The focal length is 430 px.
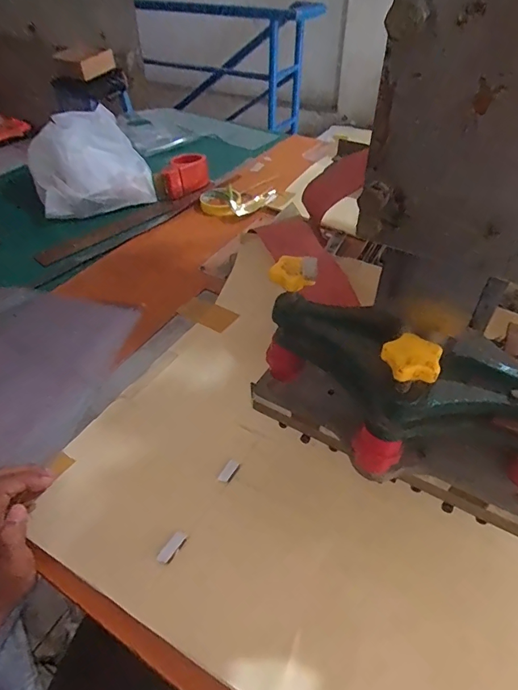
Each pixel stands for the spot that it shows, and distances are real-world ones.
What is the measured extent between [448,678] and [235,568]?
19.8 cm

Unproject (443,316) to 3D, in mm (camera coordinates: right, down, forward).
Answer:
(122, -19, 283)

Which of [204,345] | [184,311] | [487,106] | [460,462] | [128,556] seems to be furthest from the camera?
[184,311]

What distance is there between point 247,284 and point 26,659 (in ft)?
3.544

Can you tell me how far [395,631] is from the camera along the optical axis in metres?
0.377

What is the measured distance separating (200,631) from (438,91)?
43.7cm

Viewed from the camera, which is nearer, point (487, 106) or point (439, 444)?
point (487, 106)

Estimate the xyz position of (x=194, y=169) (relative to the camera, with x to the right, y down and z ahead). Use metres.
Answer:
(-0.151, -0.413, 1.010)

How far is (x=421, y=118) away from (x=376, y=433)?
0.218m

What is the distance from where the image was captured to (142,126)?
1.283m

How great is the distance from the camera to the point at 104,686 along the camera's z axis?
1.846ft

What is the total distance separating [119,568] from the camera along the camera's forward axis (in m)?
0.418

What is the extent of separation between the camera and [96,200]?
92.1cm

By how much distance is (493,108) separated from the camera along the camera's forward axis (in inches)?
7.44

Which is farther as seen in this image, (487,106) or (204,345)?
(204,345)

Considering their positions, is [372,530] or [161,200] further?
[161,200]

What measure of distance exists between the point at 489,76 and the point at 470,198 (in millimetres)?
53

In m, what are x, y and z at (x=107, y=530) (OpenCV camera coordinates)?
(-0.155, 0.190, 0.442)

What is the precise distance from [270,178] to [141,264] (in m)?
0.448

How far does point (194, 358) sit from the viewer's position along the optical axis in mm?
622

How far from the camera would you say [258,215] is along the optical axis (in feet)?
3.056

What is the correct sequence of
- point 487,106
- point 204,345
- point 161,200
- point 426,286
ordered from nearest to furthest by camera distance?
point 487,106
point 426,286
point 204,345
point 161,200

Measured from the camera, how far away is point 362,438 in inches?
13.68
